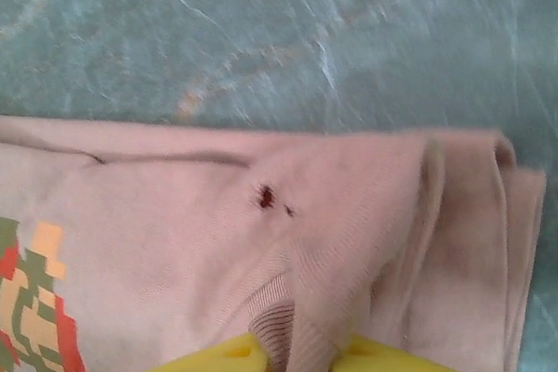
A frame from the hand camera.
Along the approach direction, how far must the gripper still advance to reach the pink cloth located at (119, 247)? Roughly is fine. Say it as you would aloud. seven centimetres
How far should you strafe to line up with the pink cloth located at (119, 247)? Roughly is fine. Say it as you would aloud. left: seven centimetres
